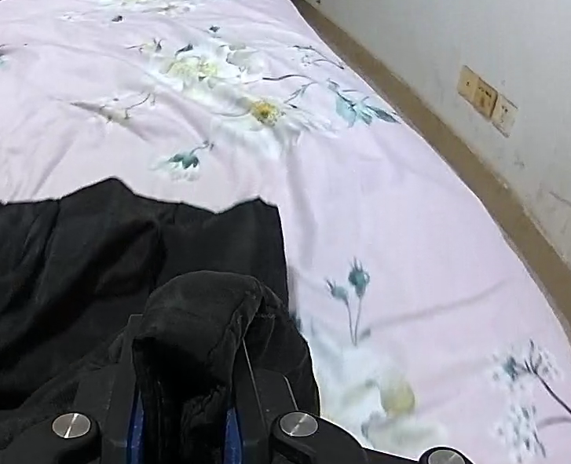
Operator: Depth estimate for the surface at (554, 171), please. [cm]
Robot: The surface at (554, 171) sits about 105.6 cm away.
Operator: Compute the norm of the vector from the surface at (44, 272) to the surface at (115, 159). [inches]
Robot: Roughly 11.3 in in a straight line.
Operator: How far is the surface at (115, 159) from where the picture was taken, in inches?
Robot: The camera is 22.0 in from the surface at (115, 159).
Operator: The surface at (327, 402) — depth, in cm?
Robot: The camera is 33.2 cm from the surface at (327, 402).
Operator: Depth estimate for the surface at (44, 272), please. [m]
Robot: Roughly 0.300 m.
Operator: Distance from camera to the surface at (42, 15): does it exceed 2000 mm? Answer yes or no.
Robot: no
